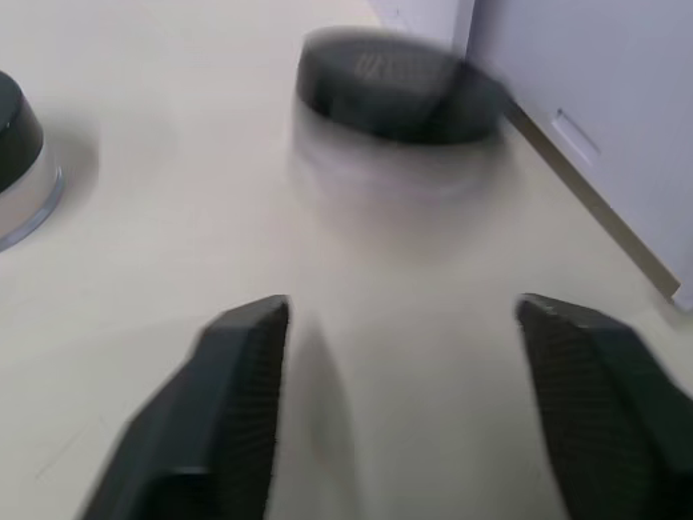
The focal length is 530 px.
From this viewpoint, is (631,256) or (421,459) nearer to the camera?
(421,459)

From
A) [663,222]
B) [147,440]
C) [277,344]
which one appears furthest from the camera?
[663,222]

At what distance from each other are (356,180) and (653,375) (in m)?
0.092

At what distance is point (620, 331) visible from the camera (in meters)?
0.073

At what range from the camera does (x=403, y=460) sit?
0.091 metres

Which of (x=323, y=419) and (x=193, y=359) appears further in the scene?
(x=323, y=419)

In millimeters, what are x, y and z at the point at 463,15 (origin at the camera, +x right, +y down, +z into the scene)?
(33, -70, 149)

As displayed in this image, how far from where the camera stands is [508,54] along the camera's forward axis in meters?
0.152

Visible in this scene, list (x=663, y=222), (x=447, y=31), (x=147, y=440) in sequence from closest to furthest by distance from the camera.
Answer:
(x=147, y=440) < (x=663, y=222) < (x=447, y=31)

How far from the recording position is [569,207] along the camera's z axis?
140mm

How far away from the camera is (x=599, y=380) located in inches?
2.64

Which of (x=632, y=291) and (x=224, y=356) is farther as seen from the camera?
(x=632, y=291)

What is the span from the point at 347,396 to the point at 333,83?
0.079 meters

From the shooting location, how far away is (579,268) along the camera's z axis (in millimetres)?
126

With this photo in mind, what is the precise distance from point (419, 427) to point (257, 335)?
0.124ft

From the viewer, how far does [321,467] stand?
9.1cm

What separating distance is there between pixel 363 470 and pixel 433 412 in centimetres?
1.6

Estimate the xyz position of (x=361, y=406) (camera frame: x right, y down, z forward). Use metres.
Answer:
(0.003, 0.027, 0.097)

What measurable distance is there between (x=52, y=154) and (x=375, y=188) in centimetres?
8.7

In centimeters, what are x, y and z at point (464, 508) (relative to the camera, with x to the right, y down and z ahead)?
(2.0, 4.1, 8.5)

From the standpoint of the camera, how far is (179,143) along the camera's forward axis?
15.5 cm

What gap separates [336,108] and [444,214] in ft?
0.125

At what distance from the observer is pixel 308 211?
0.442 feet
